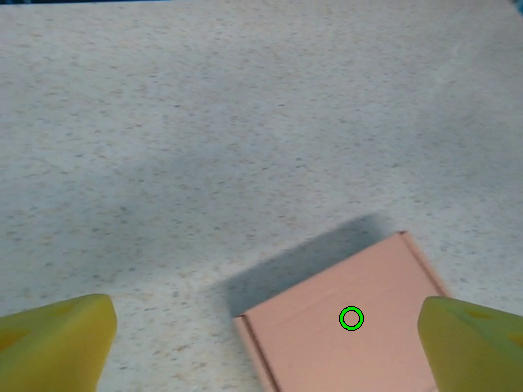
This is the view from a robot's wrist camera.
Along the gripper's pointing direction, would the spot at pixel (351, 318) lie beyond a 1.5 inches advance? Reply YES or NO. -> YES.
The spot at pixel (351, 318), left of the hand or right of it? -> Right.
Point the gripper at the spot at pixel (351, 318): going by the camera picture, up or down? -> Down.
